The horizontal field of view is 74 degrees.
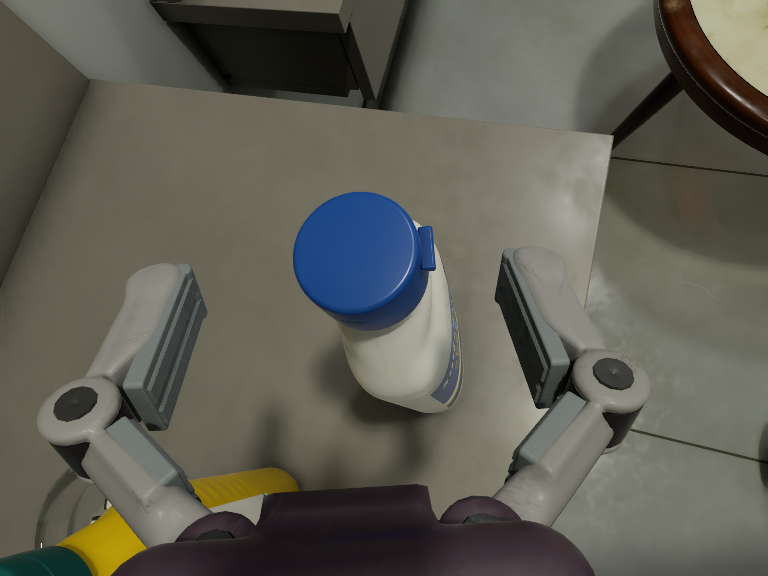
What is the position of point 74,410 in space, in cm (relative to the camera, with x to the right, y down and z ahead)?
(-5.1, 2.0, 8.3)

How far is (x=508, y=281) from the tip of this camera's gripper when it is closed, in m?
0.036

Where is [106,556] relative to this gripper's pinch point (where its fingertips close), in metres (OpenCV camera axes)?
(-0.094, 0.101, 0.067)

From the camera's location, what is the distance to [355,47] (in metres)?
0.578

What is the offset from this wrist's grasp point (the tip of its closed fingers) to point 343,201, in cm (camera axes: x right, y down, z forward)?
(-0.5, -2.4, 3.6)

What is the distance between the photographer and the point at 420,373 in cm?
19.3

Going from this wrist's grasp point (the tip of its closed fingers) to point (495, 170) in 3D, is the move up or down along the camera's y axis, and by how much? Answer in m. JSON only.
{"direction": "up", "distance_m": 0.086}

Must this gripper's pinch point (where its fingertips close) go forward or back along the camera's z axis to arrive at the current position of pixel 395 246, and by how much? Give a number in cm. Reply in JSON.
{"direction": "forward", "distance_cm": 2.8}

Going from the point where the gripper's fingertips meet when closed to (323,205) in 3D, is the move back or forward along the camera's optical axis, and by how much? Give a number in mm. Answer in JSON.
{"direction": "forward", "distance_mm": 37}

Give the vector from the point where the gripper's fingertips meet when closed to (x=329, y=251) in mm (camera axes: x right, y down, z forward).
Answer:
(-8, -9, 32)

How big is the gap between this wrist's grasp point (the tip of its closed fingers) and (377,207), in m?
0.040

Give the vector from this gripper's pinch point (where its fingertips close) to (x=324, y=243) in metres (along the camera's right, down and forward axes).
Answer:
(-0.010, -0.011, 0.033)

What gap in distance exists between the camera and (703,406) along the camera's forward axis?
3.288 ft

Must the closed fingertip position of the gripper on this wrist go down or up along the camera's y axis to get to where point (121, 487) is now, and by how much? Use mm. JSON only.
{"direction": "down", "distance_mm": 33}

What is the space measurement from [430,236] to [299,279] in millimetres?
42

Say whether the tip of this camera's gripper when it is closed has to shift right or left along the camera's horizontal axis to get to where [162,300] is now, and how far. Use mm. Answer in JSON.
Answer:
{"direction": "left", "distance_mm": 37}

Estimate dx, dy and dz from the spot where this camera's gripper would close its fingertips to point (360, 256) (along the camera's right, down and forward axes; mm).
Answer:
(1, -7, 30)

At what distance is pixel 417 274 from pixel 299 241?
38 millimetres

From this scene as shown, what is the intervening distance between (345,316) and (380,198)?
0.122ft

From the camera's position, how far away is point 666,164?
3.771ft
